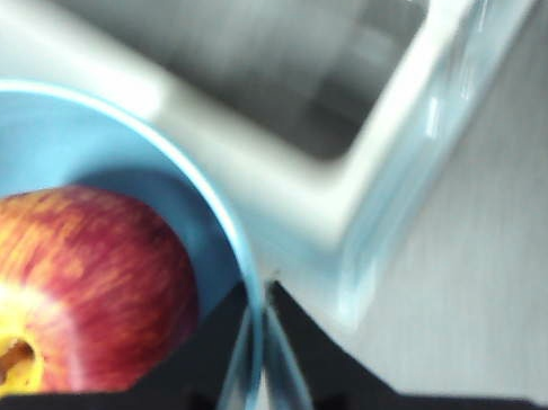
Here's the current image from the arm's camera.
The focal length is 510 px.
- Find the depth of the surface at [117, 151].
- 15.0 centimeters
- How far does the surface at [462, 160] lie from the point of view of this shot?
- 24.9 centimeters
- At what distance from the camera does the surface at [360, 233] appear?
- 25.7 centimeters
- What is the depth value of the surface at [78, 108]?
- 14.1 centimeters
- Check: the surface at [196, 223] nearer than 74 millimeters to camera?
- No
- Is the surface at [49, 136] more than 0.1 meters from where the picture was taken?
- Yes
